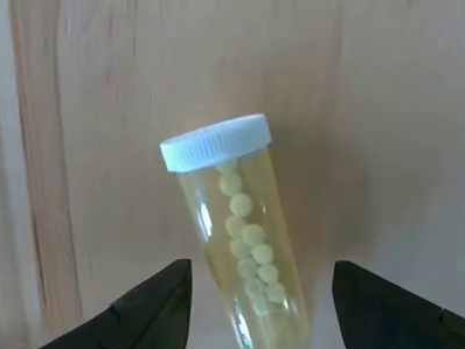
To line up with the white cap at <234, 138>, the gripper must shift left.
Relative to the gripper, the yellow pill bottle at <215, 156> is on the left.
